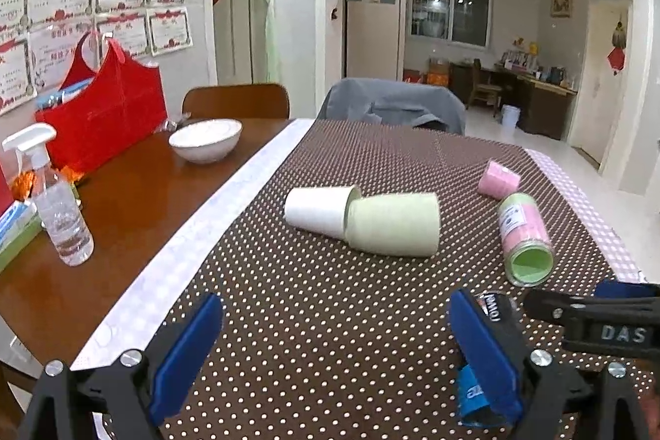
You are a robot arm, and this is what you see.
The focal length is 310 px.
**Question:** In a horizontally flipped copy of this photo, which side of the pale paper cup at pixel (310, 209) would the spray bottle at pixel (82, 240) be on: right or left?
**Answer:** right

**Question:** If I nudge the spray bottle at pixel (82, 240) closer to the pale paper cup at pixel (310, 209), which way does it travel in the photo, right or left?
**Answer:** right

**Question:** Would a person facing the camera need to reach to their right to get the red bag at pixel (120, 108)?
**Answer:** yes

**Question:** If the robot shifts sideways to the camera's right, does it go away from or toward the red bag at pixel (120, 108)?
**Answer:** away from

